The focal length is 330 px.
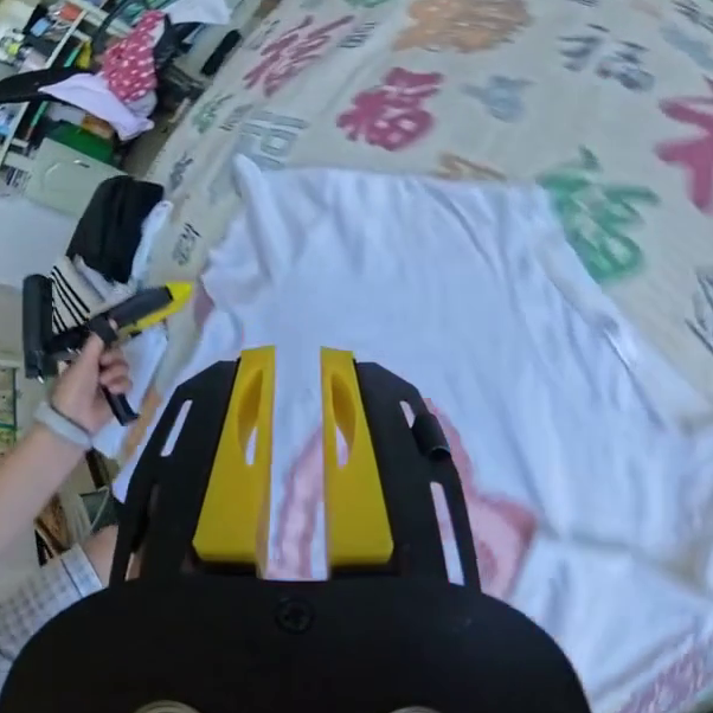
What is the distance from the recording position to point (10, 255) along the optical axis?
5.232 feet

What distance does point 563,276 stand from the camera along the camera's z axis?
234 mm

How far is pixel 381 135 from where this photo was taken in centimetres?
33.0

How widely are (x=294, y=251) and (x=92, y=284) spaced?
1.593 ft

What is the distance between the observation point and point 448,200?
0.938 ft

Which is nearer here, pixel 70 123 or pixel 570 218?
pixel 570 218

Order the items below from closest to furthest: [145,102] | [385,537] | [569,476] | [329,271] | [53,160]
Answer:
[385,537], [569,476], [329,271], [145,102], [53,160]

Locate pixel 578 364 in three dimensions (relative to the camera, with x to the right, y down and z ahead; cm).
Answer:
(16.6, 0.5, 22.2)

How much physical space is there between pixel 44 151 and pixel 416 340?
236.3cm

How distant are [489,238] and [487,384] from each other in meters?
0.120

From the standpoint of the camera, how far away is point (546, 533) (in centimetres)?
21.2

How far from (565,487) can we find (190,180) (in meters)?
0.669

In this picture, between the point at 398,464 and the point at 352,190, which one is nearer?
the point at 398,464

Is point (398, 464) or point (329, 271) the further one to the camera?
point (329, 271)

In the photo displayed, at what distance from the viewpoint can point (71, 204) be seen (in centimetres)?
150.1

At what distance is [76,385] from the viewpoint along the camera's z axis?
0.888 ft

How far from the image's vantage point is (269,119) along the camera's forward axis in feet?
1.395

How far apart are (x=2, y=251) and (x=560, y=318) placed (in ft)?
10.597

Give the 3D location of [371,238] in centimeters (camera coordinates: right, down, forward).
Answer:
(1.7, -11.5, 31.7)

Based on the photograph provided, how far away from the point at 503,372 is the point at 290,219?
28.4 centimetres

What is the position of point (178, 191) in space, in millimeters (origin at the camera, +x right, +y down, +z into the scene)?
(-317, -310, 510)

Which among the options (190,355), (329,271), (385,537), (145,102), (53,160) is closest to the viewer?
(385,537)

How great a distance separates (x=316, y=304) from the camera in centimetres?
33.4
